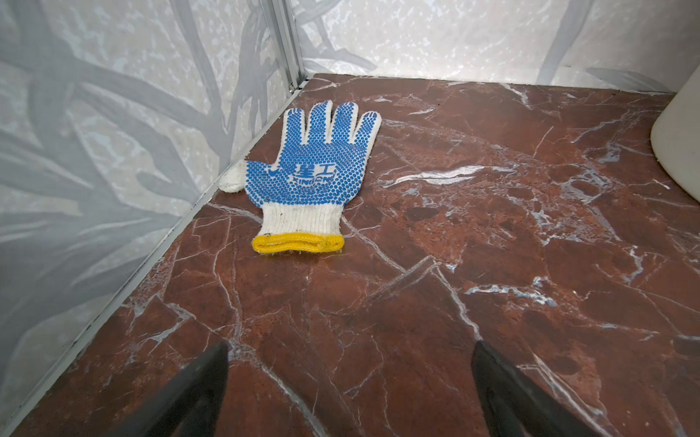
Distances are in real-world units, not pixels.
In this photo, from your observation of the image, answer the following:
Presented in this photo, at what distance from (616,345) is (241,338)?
0.230 metres

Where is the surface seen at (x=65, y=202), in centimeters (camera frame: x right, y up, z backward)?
(-24.0, 1.2, -20.8)

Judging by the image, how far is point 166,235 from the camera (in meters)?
0.292

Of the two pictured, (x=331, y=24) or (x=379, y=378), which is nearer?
(x=379, y=378)

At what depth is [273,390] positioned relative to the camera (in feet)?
0.484

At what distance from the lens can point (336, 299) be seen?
0.579 feet

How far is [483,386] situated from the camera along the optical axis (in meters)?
0.085

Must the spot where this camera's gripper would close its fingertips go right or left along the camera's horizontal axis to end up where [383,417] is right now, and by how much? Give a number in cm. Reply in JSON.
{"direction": "right", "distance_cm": 2.0}

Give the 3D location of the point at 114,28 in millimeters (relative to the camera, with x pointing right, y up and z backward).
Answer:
(-207, 157, -217)

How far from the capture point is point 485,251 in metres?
0.187

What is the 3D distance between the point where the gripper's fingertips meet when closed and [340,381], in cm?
6.7

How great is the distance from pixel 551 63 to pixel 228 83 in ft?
1.443

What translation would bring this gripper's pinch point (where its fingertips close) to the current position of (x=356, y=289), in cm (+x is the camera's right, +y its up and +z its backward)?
(0.6, 0.2, -8.5)

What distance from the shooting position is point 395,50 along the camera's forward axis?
38.1 cm

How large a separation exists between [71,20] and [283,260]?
9.50 inches

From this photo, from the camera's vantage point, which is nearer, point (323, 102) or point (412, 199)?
point (412, 199)

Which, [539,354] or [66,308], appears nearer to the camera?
[539,354]

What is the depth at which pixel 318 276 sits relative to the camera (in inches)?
7.43

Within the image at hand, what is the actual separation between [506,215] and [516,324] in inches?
3.36

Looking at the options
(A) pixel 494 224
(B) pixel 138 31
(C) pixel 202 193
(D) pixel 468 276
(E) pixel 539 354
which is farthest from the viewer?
(C) pixel 202 193

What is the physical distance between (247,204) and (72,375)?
0.159 m

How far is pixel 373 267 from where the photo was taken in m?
0.188

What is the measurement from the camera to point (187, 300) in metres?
0.187

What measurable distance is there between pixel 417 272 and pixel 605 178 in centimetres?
19.2

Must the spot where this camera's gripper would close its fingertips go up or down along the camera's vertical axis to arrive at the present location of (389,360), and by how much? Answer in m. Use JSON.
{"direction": "down", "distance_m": 0.031}

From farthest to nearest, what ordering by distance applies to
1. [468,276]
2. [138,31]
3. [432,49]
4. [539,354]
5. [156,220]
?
[432,49] → [156,220] → [138,31] → [468,276] → [539,354]

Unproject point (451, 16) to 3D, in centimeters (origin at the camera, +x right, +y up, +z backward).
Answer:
(13.8, 25.3, -33.1)
